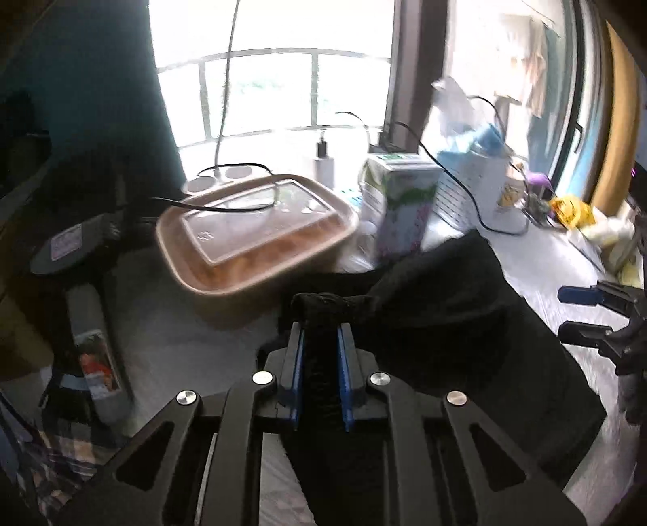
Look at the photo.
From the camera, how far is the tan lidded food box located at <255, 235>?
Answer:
17.8 centimeters
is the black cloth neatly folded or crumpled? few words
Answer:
loosely crumpled
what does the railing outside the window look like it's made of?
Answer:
The railing looks like it's made of metal.
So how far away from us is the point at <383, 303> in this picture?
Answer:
17.0 centimeters
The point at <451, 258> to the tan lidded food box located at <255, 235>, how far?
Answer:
18.2 centimeters
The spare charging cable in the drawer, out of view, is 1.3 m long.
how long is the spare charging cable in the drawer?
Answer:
The spare charging cable is 1.3 m long.
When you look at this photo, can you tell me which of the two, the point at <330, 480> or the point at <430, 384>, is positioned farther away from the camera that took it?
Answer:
The point at <430, 384>
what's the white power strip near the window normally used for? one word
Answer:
Power
